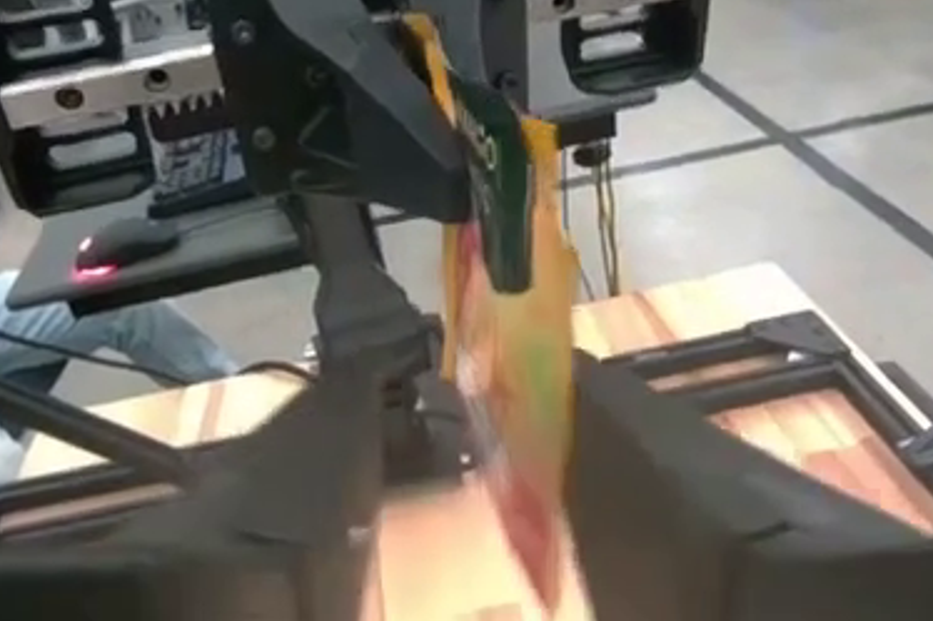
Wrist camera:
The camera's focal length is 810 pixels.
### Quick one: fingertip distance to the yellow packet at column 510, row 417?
My estimate: 1.0 centimeters.

